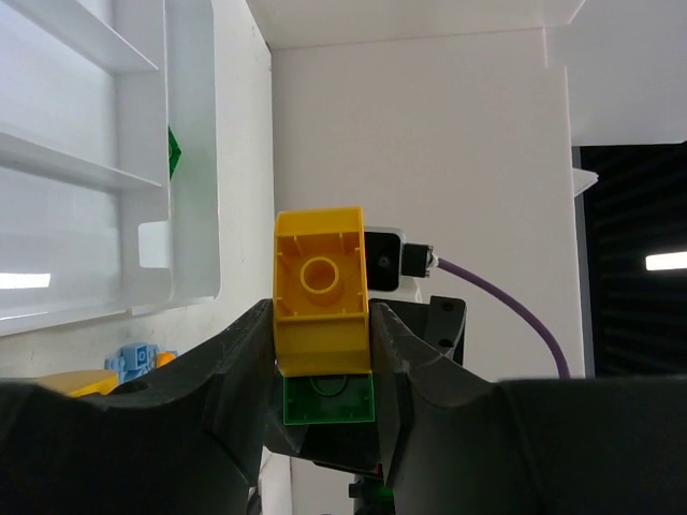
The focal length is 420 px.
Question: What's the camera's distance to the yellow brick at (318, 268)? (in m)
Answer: Maybe 0.148 m.

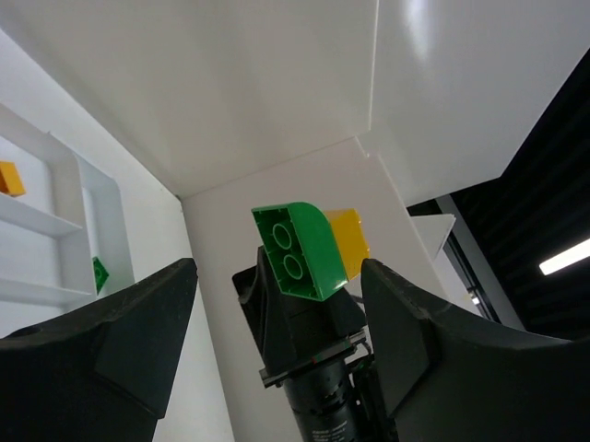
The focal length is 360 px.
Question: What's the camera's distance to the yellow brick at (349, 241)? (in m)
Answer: Maybe 0.172 m.

